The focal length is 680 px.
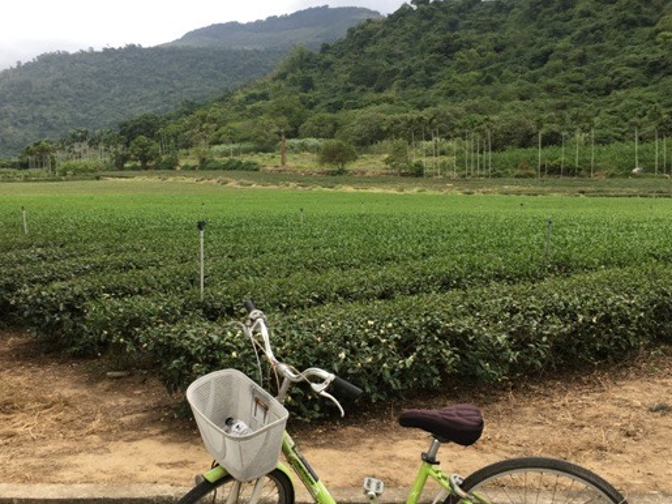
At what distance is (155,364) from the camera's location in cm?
651

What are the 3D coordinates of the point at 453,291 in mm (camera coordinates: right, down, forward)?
(1295, 446, 7620)

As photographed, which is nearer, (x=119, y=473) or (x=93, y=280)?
(x=119, y=473)

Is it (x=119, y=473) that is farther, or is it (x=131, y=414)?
(x=131, y=414)

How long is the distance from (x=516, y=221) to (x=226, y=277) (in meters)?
13.0

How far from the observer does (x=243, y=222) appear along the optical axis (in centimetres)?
1933

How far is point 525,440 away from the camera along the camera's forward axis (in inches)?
189

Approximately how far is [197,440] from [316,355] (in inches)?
41.8

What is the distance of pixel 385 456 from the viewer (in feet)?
14.5

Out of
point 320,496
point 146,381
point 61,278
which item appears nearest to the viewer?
point 320,496

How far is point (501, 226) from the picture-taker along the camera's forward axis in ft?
59.2

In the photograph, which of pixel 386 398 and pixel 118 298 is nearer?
pixel 386 398

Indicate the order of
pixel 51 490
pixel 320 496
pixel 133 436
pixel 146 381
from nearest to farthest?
pixel 320 496 → pixel 51 490 → pixel 133 436 → pixel 146 381

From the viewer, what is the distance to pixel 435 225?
18.4 metres

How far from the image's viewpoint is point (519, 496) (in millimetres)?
3055

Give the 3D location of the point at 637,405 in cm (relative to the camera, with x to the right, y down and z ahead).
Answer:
(240, 123, 552)

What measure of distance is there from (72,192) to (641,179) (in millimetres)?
53513

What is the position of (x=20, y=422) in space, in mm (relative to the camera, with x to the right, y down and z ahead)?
(-2461, 1326, 5125)

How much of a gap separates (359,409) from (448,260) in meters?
5.66

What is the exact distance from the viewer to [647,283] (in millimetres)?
7574

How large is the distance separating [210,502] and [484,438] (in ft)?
8.29

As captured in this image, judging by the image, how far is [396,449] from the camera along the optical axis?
4559mm

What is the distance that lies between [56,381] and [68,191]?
50276mm
